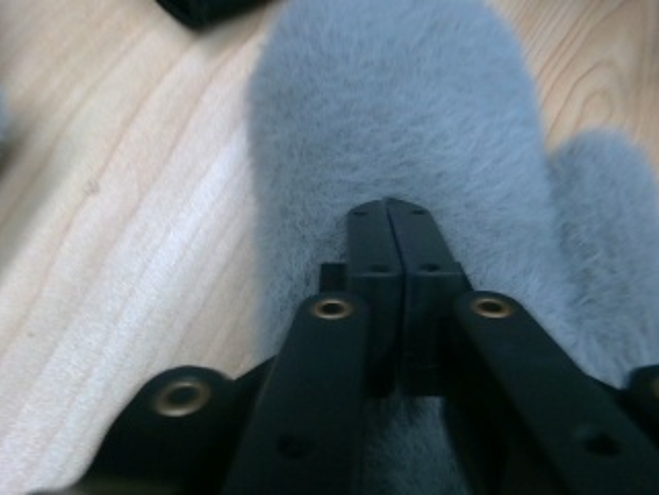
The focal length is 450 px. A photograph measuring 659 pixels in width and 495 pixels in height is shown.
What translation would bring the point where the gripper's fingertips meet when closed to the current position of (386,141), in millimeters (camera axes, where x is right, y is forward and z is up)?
(-1, 9, 31)

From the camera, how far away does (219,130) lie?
13.6cm

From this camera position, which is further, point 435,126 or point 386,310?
point 435,126

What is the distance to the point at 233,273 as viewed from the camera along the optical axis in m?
0.122

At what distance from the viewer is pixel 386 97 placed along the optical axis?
123 mm

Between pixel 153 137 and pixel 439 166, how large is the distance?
84 millimetres

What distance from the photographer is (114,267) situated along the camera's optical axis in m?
0.121

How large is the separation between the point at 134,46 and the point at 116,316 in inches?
3.41

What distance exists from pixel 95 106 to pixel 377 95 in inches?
3.32

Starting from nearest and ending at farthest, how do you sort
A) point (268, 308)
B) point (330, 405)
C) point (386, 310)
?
1. point (330, 405)
2. point (386, 310)
3. point (268, 308)

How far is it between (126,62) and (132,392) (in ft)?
0.326

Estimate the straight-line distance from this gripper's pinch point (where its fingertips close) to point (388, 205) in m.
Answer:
0.013

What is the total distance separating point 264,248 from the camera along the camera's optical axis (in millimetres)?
114

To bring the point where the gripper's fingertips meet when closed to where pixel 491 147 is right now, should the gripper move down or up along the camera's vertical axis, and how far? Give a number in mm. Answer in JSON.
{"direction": "up", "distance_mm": 30}

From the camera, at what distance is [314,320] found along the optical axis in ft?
0.236

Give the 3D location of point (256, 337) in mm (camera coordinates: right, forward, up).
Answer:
(-18, 112, -22)

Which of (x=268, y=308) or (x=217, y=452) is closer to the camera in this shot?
(x=217, y=452)

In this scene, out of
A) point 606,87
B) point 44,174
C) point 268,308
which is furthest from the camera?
point 606,87

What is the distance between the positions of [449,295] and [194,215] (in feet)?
0.254

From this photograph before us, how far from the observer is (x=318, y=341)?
0.067 metres

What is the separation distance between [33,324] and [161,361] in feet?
0.110

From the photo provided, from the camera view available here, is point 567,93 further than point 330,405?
Yes

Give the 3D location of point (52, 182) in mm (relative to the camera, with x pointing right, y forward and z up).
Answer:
(-77, 128, 18)

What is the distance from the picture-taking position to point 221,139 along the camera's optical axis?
13.5 centimetres

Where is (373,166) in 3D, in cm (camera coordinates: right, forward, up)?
(1.2, 11.7, 2.1)

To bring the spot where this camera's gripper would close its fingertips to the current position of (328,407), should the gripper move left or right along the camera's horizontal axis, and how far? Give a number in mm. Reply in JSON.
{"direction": "left", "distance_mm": 16}

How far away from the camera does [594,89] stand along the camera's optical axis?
0.150 m
